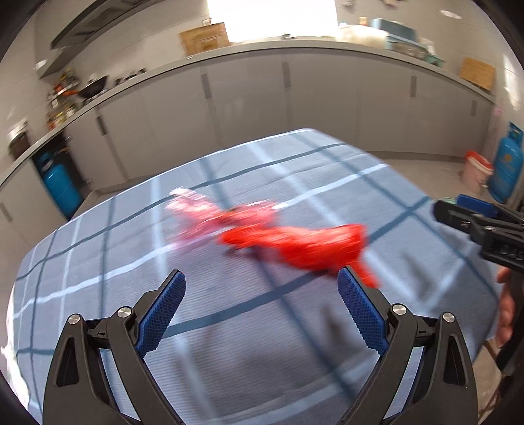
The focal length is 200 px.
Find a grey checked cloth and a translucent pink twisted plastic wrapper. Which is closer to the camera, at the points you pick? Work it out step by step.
Grey checked cloth: at (262, 343), depth ≈ 14.6 cm
Translucent pink twisted plastic wrapper: at (200, 217), depth ≈ 22.6 cm
Compare the depths: 14.6 < 22.6
Answer: grey checked cloth
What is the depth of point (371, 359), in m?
0.117
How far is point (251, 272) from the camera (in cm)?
20.1
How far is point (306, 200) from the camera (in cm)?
26.9
